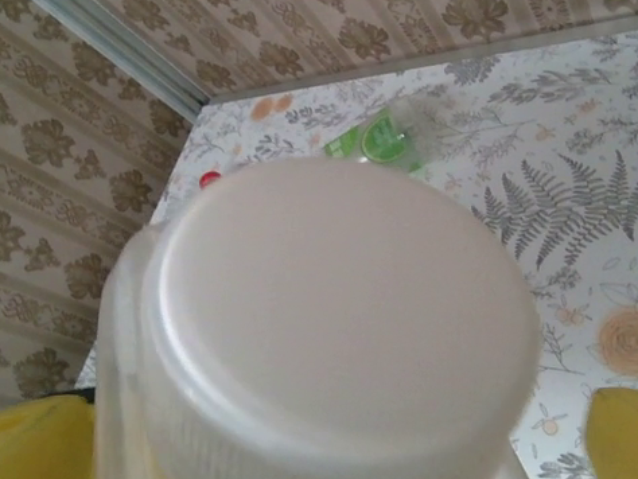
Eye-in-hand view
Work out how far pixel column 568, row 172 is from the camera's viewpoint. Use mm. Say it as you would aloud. Four hundred fourteen millimetres
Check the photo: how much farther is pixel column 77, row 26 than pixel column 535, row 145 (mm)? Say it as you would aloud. Two hundred seventy-nine millimetres
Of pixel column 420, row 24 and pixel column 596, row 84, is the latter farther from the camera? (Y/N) N
